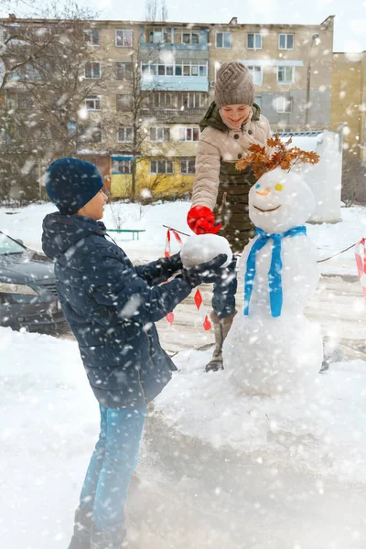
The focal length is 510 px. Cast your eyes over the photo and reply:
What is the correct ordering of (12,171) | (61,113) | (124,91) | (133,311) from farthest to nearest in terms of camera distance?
(124,91) → (12,171) → (61,113) → (133,311)

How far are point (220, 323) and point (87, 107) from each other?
3333 centimetres

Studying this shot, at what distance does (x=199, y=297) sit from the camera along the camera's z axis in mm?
3330

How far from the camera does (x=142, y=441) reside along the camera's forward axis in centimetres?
288

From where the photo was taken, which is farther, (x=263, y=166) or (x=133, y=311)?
(x=263, y=166)

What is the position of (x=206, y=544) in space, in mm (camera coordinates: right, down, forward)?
(103, 1188, 2236)

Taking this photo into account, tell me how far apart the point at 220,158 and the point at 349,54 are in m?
40.5

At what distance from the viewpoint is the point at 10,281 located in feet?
20.2

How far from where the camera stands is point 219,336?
132 inches

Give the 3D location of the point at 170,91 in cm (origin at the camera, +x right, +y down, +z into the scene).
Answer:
(-79, -1172, 3250)

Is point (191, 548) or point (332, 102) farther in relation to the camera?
point (332, 102)

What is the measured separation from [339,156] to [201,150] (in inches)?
676

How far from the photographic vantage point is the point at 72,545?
2.26 meters

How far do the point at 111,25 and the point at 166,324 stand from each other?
103 ft

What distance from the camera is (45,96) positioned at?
676 inches

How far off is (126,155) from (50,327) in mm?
27104

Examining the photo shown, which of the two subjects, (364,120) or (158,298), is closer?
(158,298)

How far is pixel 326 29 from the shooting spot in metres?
34.0

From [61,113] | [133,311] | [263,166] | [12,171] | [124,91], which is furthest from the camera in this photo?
[124,91]

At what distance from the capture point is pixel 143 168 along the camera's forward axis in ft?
104

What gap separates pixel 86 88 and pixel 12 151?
557 centimetres

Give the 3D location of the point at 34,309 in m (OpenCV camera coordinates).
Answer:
(-1.78, 0.42, 6.08)

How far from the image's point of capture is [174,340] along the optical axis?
6.07 m
